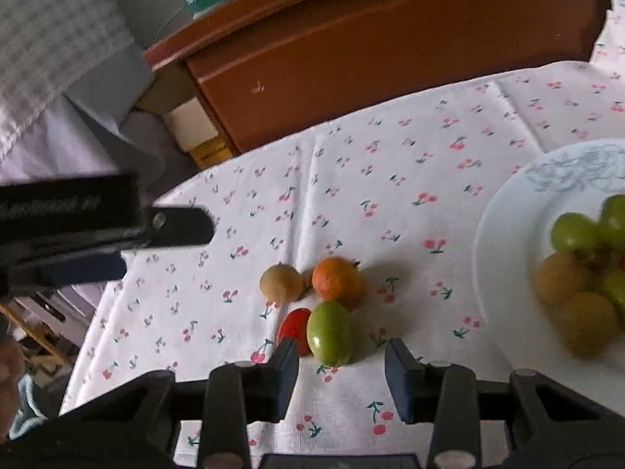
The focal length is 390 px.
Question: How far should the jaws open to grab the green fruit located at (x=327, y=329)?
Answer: 2.4 cm

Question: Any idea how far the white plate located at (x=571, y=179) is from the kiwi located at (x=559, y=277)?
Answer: 9.8 cm

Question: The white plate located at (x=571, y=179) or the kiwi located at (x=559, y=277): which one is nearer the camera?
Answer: The kiwi

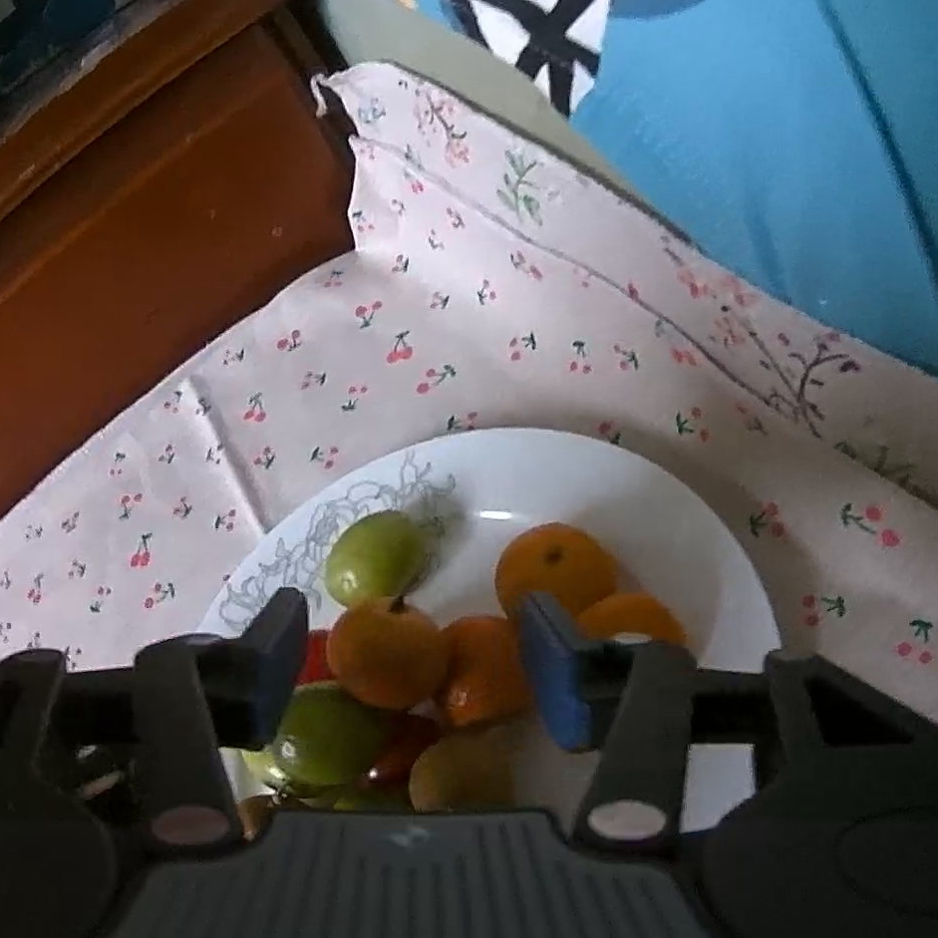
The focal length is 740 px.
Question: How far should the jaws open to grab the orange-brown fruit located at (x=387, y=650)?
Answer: 3.1 cm

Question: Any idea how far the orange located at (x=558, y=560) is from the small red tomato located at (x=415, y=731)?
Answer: 6.3 cm

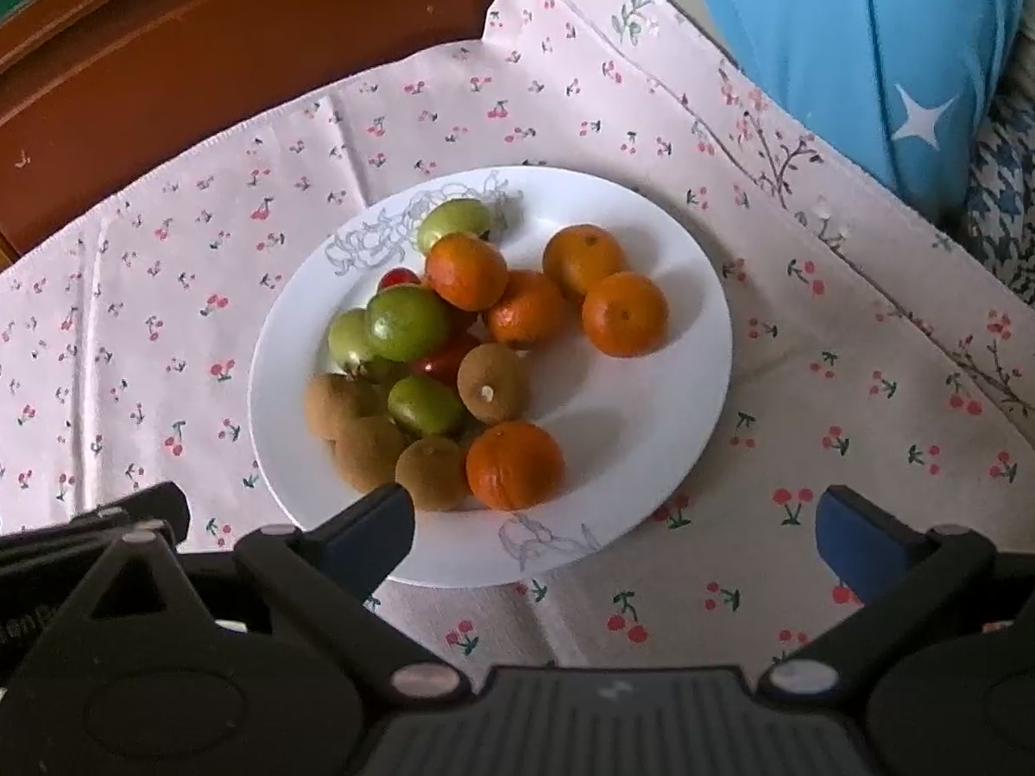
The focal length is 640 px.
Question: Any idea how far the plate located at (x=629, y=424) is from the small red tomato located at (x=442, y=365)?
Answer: 7.7 cm

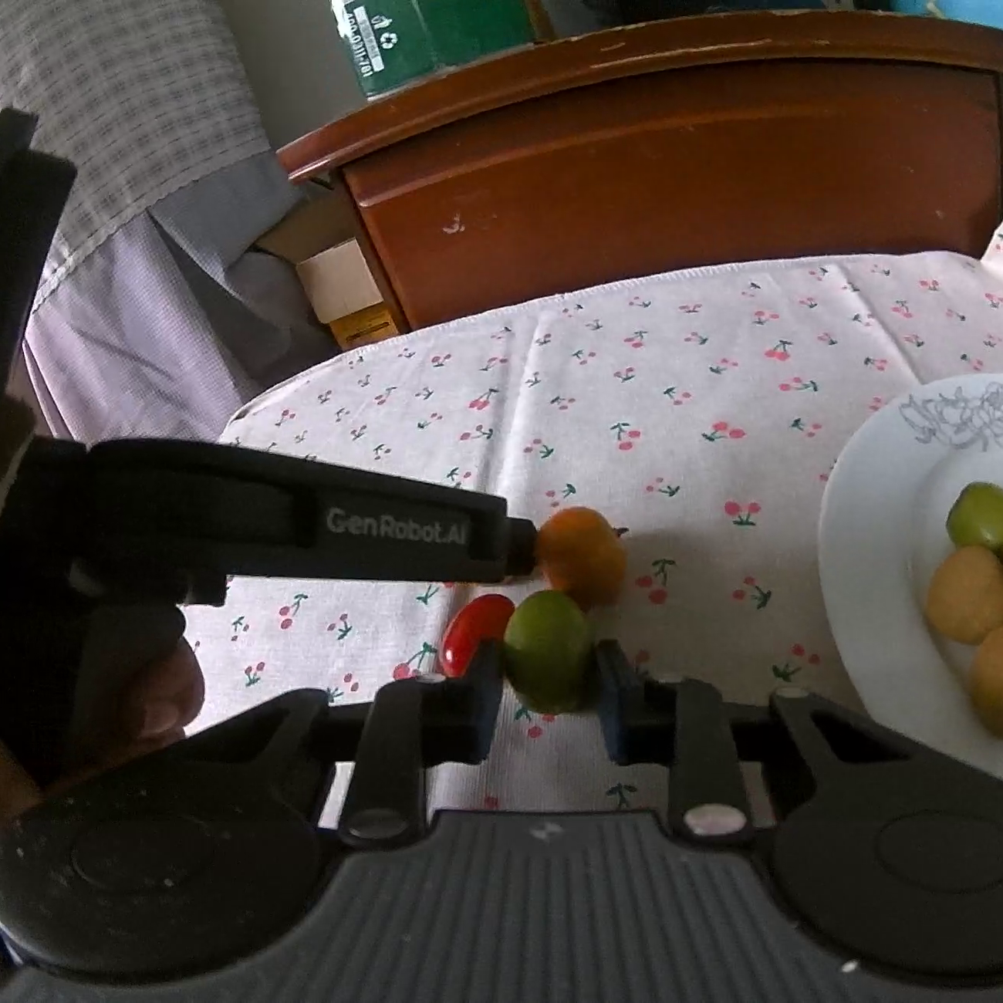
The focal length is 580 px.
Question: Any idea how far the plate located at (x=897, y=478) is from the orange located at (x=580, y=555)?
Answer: 11.7 cm

